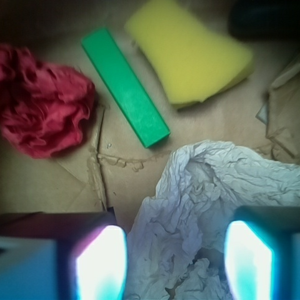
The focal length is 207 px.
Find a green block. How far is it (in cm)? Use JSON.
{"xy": [124, 86], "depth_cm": 9.8}
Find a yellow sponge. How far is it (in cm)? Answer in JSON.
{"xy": [187, 56], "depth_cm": 9.8}
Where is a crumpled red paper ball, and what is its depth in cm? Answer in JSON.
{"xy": [33, 100], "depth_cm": 9.7}
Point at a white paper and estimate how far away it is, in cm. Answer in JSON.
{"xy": [212, 212], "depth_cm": 10.6}
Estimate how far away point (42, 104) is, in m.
0.099
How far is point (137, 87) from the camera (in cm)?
9.8
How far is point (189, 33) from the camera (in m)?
0.097
